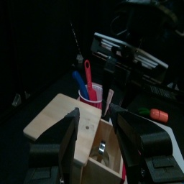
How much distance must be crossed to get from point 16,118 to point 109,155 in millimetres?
342

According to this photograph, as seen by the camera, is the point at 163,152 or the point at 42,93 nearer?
the point at 163,152

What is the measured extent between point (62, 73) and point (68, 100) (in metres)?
0.386

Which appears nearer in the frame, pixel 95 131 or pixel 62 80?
pixel 95 131

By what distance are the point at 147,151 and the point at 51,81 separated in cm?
59.1

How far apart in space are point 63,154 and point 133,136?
0.052 metres

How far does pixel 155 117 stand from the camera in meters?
0.501

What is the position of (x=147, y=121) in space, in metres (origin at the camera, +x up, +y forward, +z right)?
(-0.018, 0.090, 0.045)

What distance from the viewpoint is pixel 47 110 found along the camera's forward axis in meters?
0.291

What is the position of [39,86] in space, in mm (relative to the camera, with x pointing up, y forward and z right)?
(21, 538, -254)

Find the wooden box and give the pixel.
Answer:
(62, 116)

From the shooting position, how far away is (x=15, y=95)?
1.398 feet

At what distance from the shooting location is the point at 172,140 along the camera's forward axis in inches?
17.31

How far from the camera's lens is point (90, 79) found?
416 millimetres

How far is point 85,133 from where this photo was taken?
10.27 inches

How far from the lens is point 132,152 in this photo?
0.107m

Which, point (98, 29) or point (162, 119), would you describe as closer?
point (162, 119)

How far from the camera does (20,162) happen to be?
0.998ft
